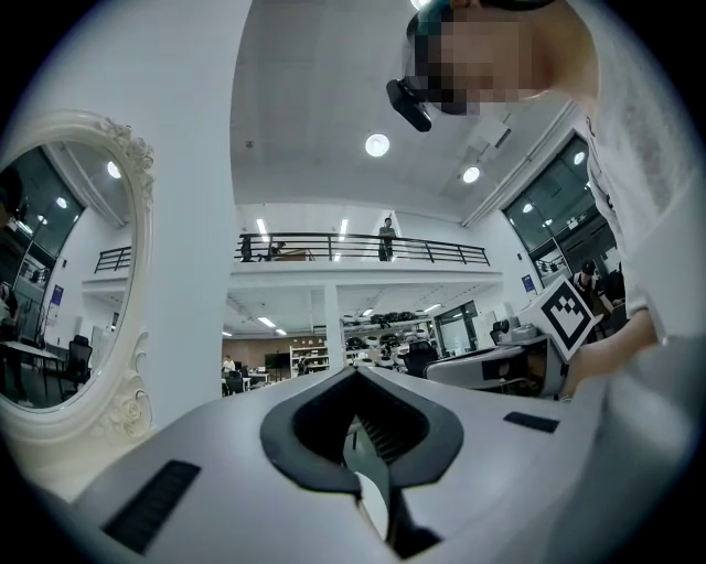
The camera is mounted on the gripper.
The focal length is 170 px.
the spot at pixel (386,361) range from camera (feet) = 8.3
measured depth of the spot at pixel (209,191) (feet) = 1.9
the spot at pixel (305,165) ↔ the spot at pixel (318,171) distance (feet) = 1.1
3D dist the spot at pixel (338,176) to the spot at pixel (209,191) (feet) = 12.6
